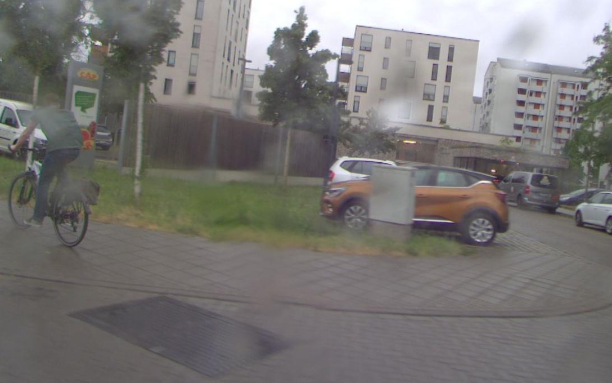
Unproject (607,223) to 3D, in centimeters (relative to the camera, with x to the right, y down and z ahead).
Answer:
(1044, 107, 1864)

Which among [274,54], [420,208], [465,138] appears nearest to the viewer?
[420,208]

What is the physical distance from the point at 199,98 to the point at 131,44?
49.3m

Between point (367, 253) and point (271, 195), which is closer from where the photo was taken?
point (367, 253)

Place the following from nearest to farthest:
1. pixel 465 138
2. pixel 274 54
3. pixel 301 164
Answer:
pixel 274 54
pixel 301 164
pixel 465 138

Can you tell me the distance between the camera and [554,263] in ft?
33.4

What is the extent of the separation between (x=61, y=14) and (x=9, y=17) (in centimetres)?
100

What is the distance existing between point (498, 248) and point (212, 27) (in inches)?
2026

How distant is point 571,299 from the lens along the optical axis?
22.8ft

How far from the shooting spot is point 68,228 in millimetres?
6803

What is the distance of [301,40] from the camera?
18.6 m

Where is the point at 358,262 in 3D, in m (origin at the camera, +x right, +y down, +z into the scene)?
(0.74, 0.93, 7.69)

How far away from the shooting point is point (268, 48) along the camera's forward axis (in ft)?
62.5

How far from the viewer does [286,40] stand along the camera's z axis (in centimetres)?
1805

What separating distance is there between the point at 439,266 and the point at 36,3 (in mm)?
10514

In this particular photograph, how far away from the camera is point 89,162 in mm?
6724

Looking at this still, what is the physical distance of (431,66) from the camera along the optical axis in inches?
3050

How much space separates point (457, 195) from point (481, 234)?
0.93 meters

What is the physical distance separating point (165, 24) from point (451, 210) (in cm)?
667

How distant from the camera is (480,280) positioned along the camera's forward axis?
7364mm

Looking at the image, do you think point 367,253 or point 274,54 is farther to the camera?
point 274,54

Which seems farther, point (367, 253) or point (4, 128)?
point (4, 128)

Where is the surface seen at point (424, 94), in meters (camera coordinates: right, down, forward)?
(17.12, -13.34, 78.36)
